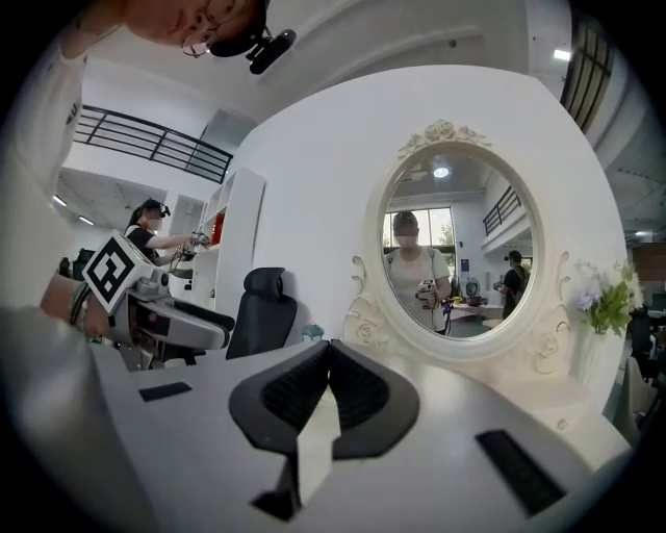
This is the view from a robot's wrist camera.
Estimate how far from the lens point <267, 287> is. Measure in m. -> Approx. 0.713 m.
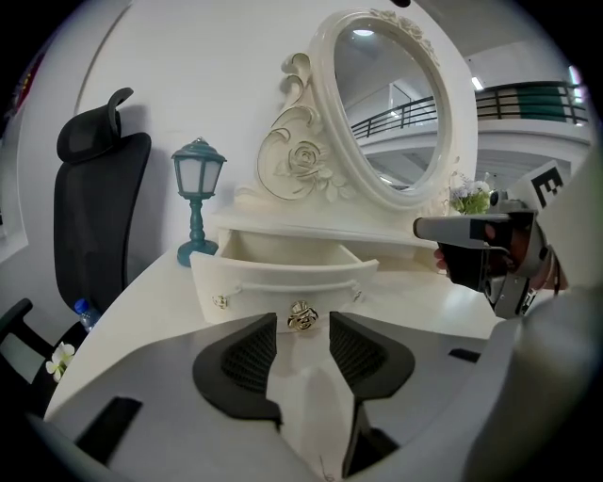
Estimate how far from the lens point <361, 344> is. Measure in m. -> Approx. 0.061 m.
